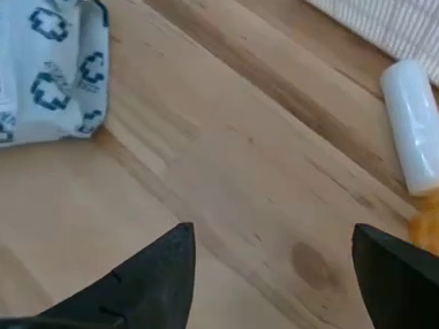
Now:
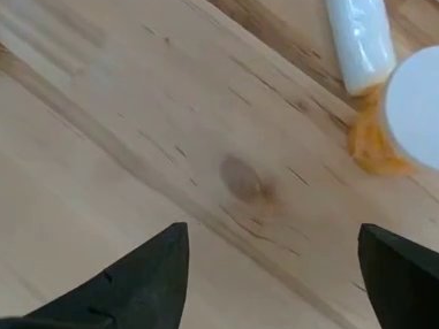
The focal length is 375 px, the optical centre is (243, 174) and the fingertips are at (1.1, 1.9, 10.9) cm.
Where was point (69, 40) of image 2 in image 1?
[168, 135]
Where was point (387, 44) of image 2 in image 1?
out of view
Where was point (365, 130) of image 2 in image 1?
[428, 228]
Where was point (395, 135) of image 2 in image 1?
out of view
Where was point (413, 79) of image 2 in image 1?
out of view
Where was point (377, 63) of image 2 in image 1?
[437, 169]
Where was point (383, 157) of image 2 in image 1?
out of view
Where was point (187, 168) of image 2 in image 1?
[262, 252]
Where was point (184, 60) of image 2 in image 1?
[265, 157]
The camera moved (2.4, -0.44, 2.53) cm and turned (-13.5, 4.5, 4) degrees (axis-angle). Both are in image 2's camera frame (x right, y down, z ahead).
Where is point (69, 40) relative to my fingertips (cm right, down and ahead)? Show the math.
Match in image 1: (168, 135)
Lens distortion: small
Without the rotation = (168, 135) rotated by (13.5, -4.5, -4) degrees = (126, 47)
Parallax in x = 126 - 69 = 57 px
Pixels from centre = 126 - 243 = -117 px
Depth = (focal length · move right - pixels from centre · move ahead) / parallax = (375 · 2.4 - (-117) · 2.53) / 57 = (900 - (-296.01)) / 57 = 1196.01 / 57 = 21.0 cm
Right of the camera = (x - centre x) · depth / focal length = (69 - 243) · 21.0 / 375 = -9.7 cm
Down from the camera = (y - centre y) · depth / focal length = (40 - 174) · 21.0 / 375 = -7.5 cm
Offset = (right, down, depth) - fingertips = (-9.7, -7.5, 21.0) - (1.1, 1.9, 10.9) = (-10.8, -9.4, 10.1) cm
Is that point where the fingertips would close? no
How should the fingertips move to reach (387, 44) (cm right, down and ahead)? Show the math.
Match in image 1: out of view, so can't triangulate
Estimated depth ≈ 17.8 cm
Right of the camera = (x - centre x) · depth / focal length = (387 - 243) · 17.8 / 375 = 6.8 cm
Down from the camera = (y - centre y) · depth / focal length = (44 - 174) · 17.8 / 375 = -6.2 cm
Offset = (right, down, depth) - fingertips = (6.8, -6.2, 17.8) - (1.1, 1.9, 10.9) = (5.7, -8.1, 6.9) cm
Is that point where the fingertips would close? no
